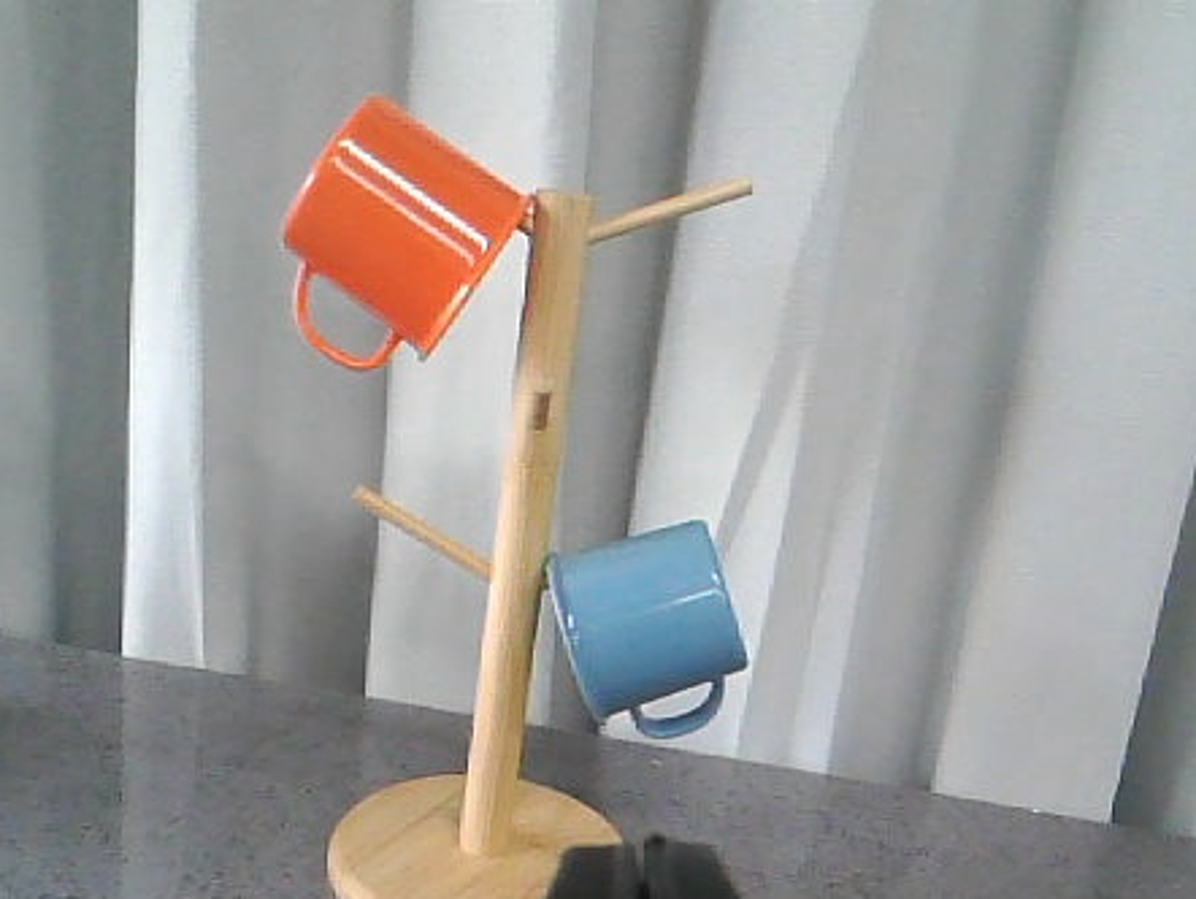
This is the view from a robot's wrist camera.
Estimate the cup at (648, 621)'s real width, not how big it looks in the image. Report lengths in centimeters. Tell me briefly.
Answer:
It measures about 6.9 cm.
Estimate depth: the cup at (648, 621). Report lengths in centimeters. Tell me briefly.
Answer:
Depth: 51.8 cm.
